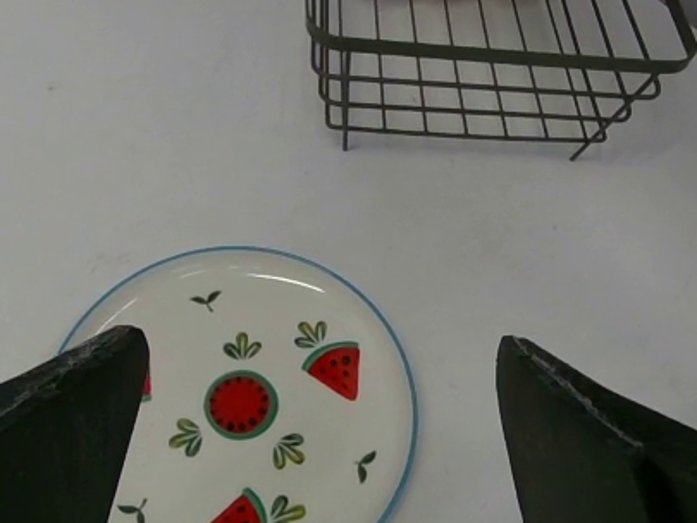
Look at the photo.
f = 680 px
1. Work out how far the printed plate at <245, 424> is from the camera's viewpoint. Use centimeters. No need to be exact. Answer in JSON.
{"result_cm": 37}
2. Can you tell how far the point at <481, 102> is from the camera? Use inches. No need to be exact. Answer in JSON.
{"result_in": 21}
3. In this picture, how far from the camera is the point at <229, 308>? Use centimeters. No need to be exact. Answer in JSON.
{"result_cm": 41}
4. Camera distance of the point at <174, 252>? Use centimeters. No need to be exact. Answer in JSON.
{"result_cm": 44}
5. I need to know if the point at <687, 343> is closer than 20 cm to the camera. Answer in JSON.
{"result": false}
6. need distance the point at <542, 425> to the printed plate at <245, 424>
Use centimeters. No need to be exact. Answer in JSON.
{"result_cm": 28}
